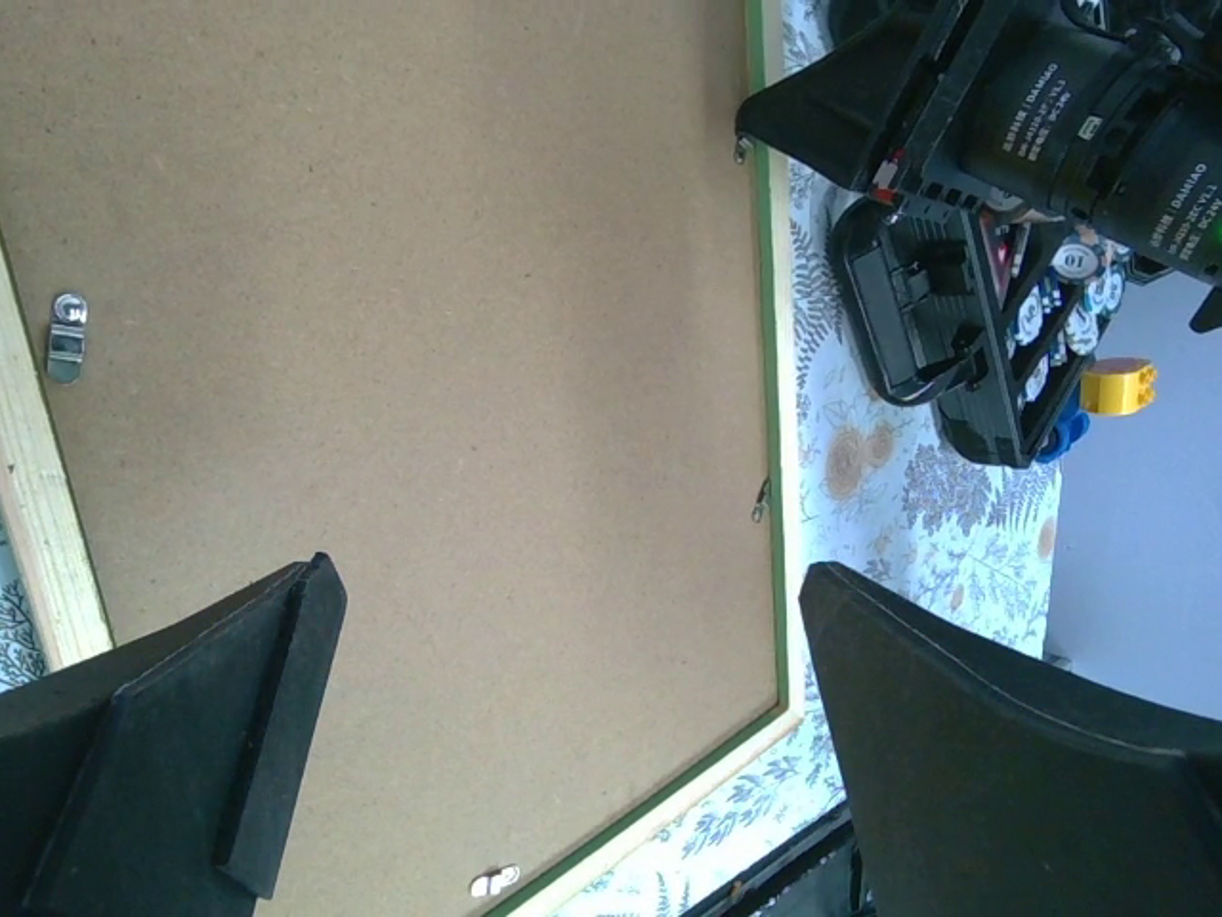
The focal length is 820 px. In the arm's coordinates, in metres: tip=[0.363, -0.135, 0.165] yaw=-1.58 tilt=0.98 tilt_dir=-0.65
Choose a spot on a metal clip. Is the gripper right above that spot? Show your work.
Metal clip: at (67, 325)
Where the gripper would land: (265, 478)
Gap right in the image ≈ -0.051 m
Gap up in the image ≈ 0.047 m
Image right, in the arm's axes = (cos(yaw), sin(yaw)) = (cos(-1.58), sin(-1.58)) = (-0.009, -1.000)
Image up, in the arm's axes = (-sin(yaw), cos(yaw)) = (1.000, -0.009)
Move = gap right × image right + gap up × image up = -0.051 × (-0.009, -1.000) + 0.047 × (1.000, -0.009) = (0.047, 0.051) m
New position = tip + move = (0.363, -0.135) + (0.047, 0.051) = (0.410, -0.084) m
Distance to move = √(0.047² + 0.051²) = 0.069 m
Lined up (within 0.02 m)? 0.069 ≥ 0.02, so no
